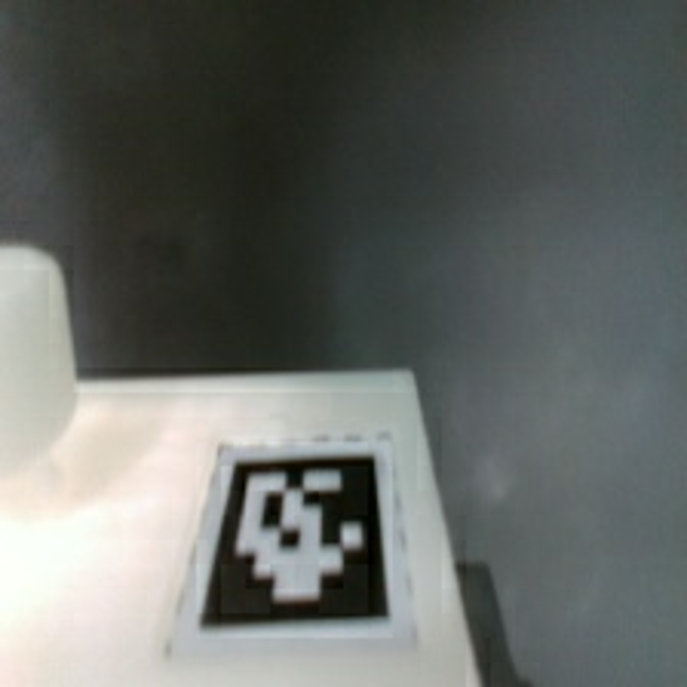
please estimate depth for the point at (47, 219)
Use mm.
134 millimetres.
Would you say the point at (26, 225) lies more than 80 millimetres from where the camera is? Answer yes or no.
Yes.
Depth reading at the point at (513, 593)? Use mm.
164 millimetres.
